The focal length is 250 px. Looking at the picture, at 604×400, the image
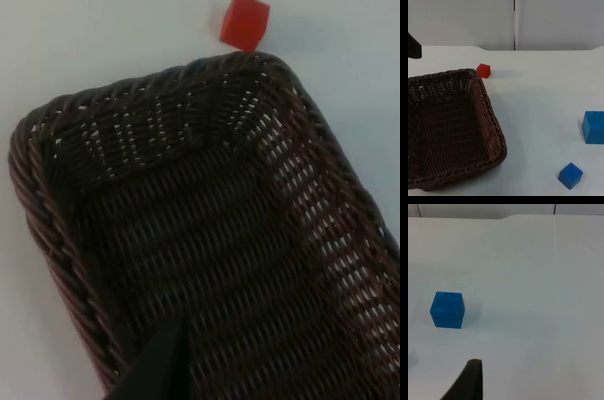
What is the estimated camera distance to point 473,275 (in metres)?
0.564

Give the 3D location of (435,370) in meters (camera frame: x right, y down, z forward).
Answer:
(-0.118, 0.115, 0.410)

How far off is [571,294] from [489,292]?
16.8 centimetres

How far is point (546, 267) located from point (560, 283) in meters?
0.057

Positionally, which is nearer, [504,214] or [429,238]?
[429,238]

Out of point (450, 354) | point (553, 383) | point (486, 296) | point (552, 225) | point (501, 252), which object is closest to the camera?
point (553, 383)

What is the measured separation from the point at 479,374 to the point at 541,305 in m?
0.417

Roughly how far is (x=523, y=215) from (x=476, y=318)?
0.388 metres

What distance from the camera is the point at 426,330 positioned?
46.4 centimetres

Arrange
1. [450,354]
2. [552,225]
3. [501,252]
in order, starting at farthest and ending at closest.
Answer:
[552,225], [501,252], [450,354]

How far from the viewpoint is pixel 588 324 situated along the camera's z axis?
0.473 metres

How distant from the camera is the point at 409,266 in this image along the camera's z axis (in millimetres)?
587

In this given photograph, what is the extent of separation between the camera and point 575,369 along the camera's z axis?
0.413 metres

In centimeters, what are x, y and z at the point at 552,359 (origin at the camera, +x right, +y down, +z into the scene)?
(7.9, 9.7, 42.5)

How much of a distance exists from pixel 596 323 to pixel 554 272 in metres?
0.156

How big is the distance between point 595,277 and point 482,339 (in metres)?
0.287

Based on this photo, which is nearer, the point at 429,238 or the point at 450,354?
the point at 450,354

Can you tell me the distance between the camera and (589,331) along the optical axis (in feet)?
1.515

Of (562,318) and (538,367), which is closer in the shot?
(538,367)

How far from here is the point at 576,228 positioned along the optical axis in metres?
0.682

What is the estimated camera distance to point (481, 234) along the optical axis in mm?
670

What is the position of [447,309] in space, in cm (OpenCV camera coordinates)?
(-10.3, 1.3, 43.4)

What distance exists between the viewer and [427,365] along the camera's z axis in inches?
16.35
